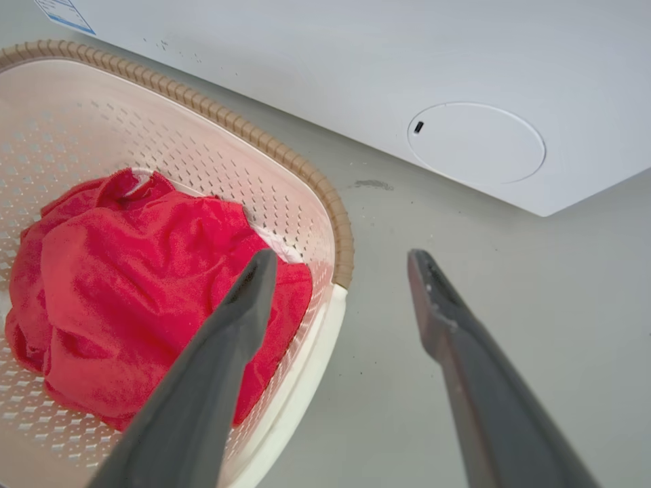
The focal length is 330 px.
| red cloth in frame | True. |
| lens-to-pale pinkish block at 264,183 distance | Not visible. |
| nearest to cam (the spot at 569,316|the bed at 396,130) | Can't see any bed. |
